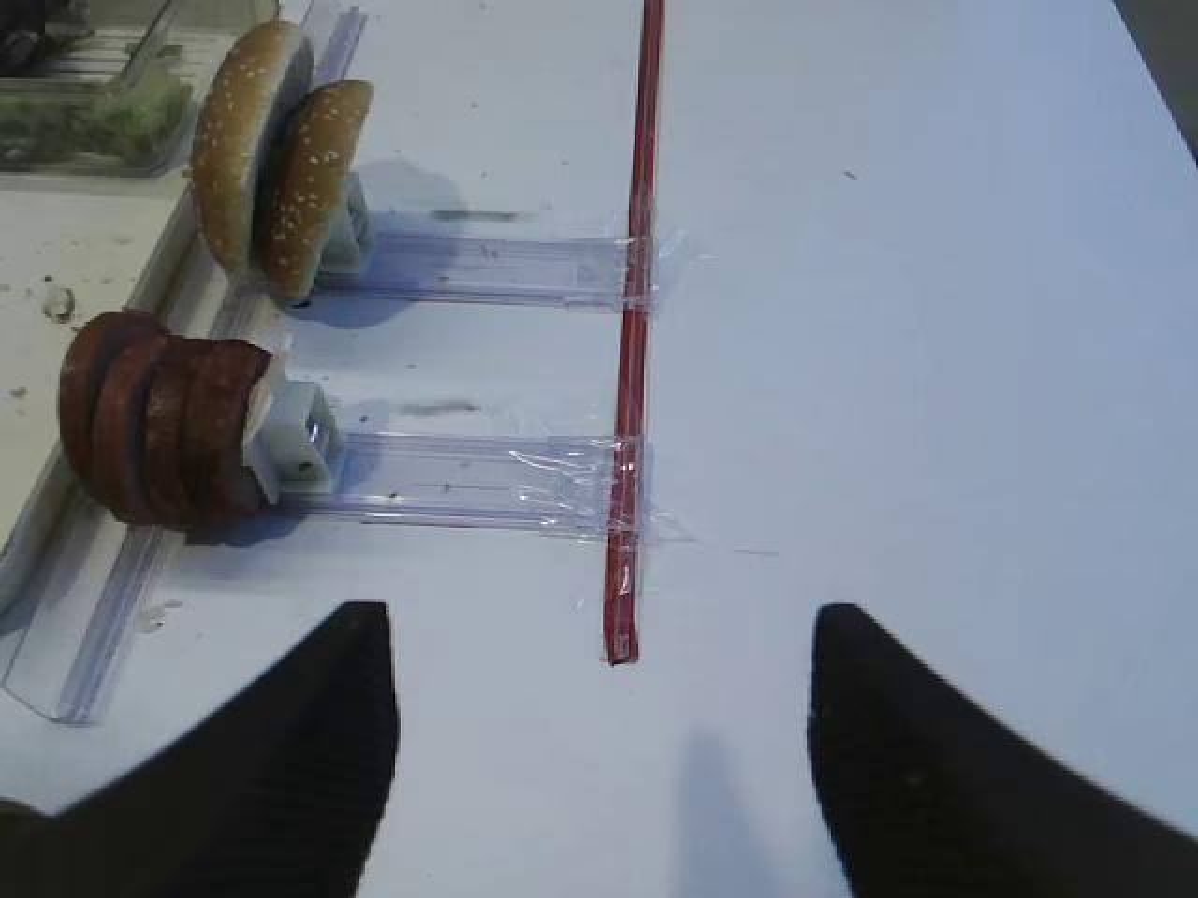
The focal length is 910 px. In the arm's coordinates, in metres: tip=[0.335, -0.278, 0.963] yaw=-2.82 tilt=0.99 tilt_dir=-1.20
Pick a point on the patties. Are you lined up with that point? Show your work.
Patties: at (160, 421)
Where the gripper would land if lowered straight down: (641, 885)
Gap right in the image ≈ -0.142 m
Gap up in the image ≈ 0.119 m
Image right, in the arm's axes = (cos(yaw), sin(yaw)) = (cos(-2.82), sin(-2.82)) = (-0.949, -0.316)
Image up, in the arm's axes = (-sin(yaw), cos(yaw)) = (0.316, -0.949)
Move = gap right · image right + gap up · image up = -0.142 · (-0.949, -0.316) + 0.119 · (0.316, -0.949) = (0.172, -0.068) m
Goal = tip + move = (0.335, -0.278) + (0.172, -0.068) = (0.507, -0.346) m
Distance to move = √(0.172² + (-0.068)²) = 0.185 m
Lined up (within 0.02 m)? 0.185 ≥ 0.02, so no
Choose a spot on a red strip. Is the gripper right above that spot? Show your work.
Red strip: at (635, 358)
Where the gripper would land if lowered straight down: (641, 885)
Gap right in the image ≈ 0.002 m
Gap up in the image ≈ 0.192 m
Image right, in the arm's axes = (cos(yaw), sin(yaw)) = (cos(-2.82), sin(-2.82)) = (-0.949, -0.316)
Image up, in the arm's axes = (-sin(yaw), cos(yaw)) = (0.316, -0.949)
Move = gap right · image right + gap up · image up = 0.002 · (-0.949, -0.316) + 0.192 · (0.316, -0.949) = (0.059, -0.183) m
Goal = tip + move = (0.335, -0.278) + (0.059, -0.183) = (0.394, -0.461) m
Distance to move = √(0.059² + (-0.183)²) = 0.192 m
Lined up (within 0.02 m)? 0.192 ≥ 0.02, so no
